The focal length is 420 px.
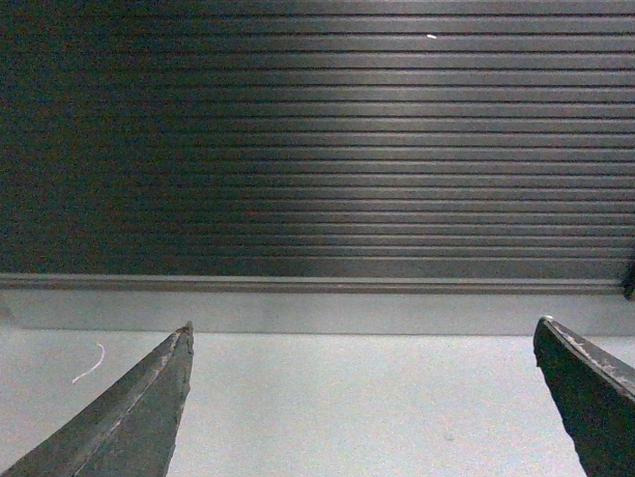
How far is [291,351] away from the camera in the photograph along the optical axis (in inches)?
33.59

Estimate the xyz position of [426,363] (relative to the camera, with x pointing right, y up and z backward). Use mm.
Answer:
(216, -248, -828)

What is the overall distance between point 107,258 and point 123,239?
0.058 meters

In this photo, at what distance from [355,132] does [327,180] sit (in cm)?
8.9

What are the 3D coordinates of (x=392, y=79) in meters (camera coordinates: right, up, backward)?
(0.107, 0.229, -0.604)

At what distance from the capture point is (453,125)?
0.632m

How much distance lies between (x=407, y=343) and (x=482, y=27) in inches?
22.79

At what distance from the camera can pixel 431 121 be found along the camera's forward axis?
2.064ft

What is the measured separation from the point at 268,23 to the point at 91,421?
599 millimetres

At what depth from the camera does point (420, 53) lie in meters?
0.589

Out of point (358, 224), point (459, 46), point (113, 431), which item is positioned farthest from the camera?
point (358, 224)

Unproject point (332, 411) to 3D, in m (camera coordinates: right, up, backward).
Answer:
(0.026, -0.305, -0.737)

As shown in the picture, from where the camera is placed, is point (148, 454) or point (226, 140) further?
point (226, 140)

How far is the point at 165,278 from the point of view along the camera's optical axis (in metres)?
0.776

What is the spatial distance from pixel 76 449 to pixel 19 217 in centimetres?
80.1

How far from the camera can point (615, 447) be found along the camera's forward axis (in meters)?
0.073

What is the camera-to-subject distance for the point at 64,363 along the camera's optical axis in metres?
0.825

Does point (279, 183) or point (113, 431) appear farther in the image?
point (279, 183)

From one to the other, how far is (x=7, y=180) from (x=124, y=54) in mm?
300

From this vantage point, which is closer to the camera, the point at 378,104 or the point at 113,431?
the point at 113,431

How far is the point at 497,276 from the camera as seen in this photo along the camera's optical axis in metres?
0.750

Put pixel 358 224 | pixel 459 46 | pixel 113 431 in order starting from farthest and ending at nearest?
pixel 358 224 > pixel 459 46 > pixel 113 431

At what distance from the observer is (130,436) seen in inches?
2.84
